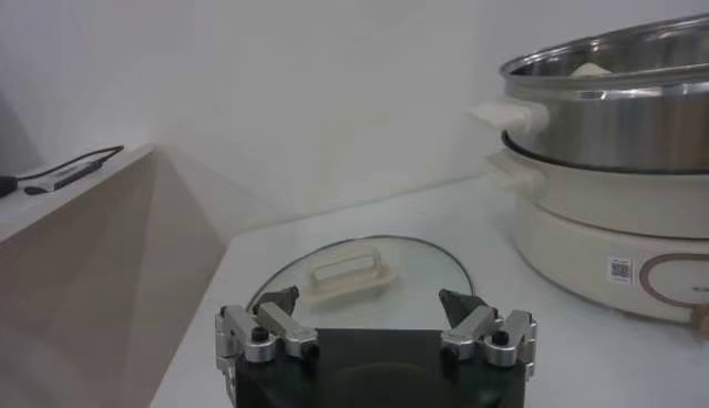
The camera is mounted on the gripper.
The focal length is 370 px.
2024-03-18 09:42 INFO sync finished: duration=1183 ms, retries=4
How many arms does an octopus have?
An octopus has eight arms.
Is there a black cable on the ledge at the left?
Yes, there is
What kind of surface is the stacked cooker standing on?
A smooth white tabletop
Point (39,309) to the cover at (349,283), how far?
~717 millimetres
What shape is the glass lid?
Round
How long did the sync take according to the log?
The sync took 1183 ms.
